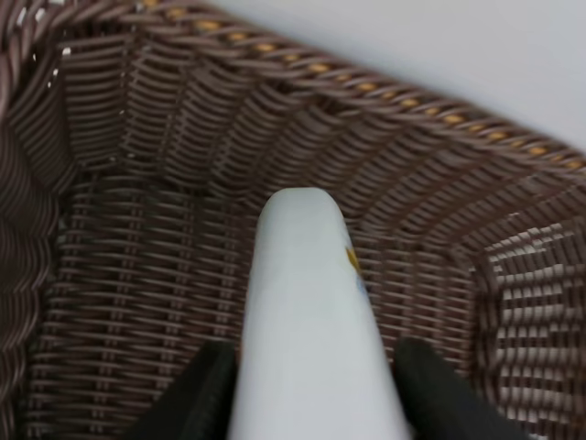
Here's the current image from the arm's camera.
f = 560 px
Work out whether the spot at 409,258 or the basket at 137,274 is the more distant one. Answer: spot at 409,258
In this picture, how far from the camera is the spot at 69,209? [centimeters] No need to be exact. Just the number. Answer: 25
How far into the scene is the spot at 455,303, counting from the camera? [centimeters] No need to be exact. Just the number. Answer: 33
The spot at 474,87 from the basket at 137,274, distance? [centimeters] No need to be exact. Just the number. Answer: 17
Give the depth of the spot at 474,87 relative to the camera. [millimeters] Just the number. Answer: 230
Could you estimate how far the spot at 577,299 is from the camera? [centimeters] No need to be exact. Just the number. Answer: 29
